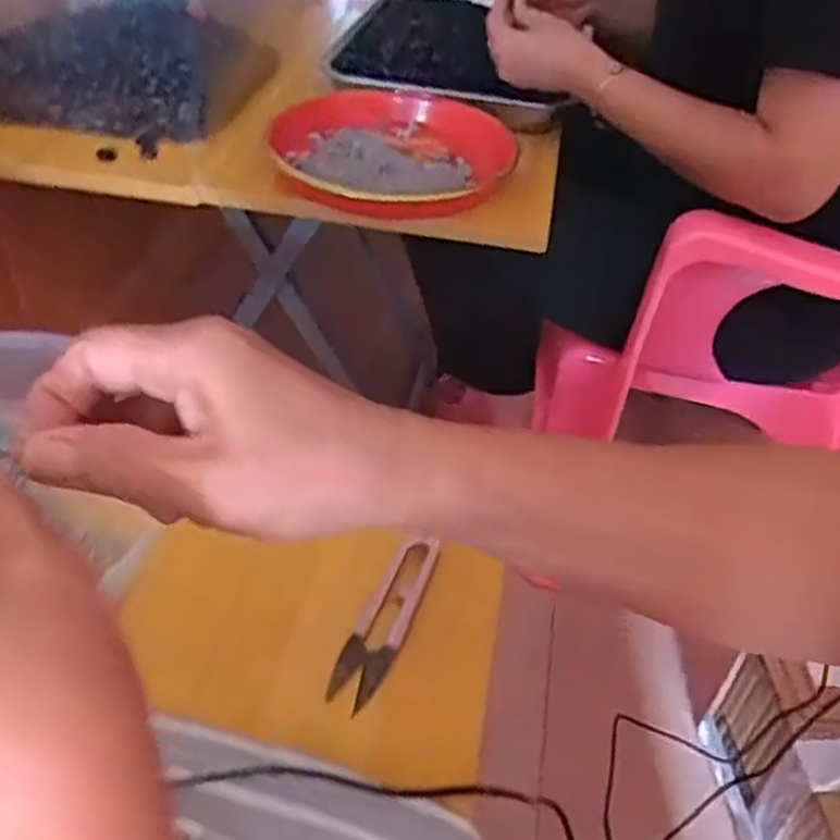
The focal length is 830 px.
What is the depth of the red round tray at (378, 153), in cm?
73.8
